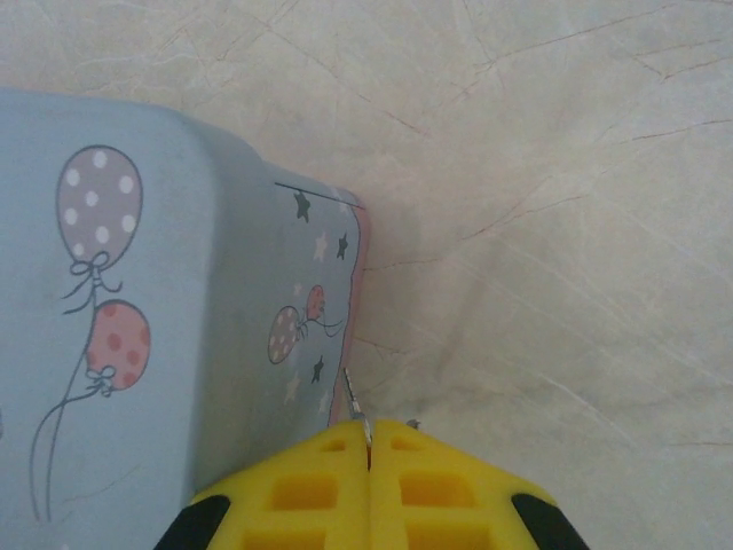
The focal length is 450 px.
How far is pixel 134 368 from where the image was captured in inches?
2.41

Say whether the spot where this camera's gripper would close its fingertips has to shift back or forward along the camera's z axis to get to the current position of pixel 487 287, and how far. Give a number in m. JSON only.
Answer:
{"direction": "forward", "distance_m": 0.028}

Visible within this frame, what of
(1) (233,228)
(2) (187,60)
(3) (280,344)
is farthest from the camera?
(2) (187,60)

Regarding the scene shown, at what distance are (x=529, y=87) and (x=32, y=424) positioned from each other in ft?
0.411

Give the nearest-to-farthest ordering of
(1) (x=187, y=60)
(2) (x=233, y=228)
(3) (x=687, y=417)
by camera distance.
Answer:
(2) (x=233, y=228) → (3) (x=687, y=417) → (1) (x=187, y=60)

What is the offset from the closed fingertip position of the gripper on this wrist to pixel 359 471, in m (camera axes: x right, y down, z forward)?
(-0.002, -0.004, -0.022)

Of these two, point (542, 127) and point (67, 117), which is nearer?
point (67, 117)

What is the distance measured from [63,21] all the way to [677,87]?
0.191 meters

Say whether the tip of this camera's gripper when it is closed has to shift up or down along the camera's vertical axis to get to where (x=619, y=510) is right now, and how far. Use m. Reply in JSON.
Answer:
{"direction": "down", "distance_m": 0.025}

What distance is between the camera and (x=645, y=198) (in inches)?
4.26

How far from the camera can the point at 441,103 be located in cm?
12.1

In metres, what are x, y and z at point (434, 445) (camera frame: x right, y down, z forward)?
(0.013, 0.030, 0.079)

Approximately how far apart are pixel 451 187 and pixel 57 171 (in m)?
0.090

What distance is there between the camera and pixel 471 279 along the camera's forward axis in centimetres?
12.2

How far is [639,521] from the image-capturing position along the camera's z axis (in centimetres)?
11.3

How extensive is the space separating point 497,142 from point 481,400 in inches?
2.72

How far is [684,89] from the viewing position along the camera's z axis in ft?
0.343

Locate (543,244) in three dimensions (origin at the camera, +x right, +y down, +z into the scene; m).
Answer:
(0.047, -0.008, 0.116)

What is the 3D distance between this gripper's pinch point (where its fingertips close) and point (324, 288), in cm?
3.4

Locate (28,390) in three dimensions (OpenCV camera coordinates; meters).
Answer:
(-0.049, 0.017, 0.066)

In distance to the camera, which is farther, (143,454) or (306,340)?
(306,340)

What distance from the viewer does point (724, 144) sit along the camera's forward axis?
0.338 ft

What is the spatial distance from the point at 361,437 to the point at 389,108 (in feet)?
0.287

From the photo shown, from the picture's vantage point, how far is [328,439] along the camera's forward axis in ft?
0.270

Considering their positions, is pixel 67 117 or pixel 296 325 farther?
pixel 296 325

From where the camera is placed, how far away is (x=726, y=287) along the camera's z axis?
0.105 metres

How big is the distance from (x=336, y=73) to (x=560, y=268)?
0.082 metres
